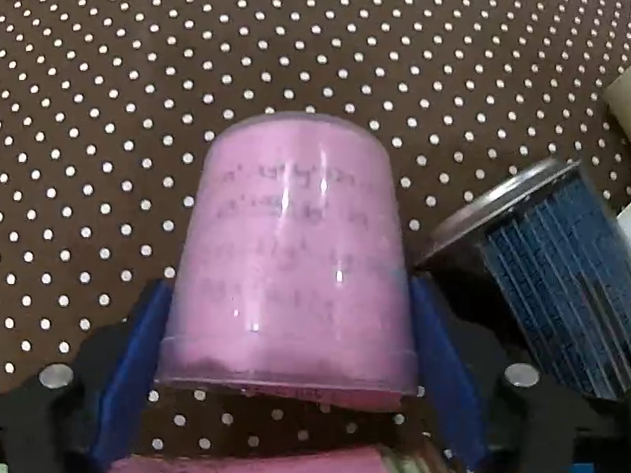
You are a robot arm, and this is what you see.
Would the pink plastic cup at 292,273 go between two walls 40 mm apart? Return a boolean.
false
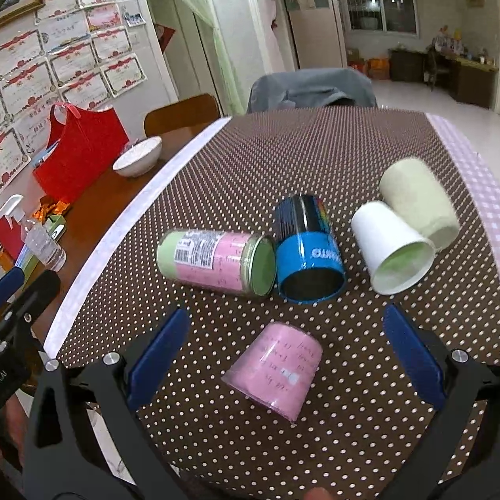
Would the blue-and-black cup at 309,265 go between two walls 50 mm apart? Return a boolean.
false
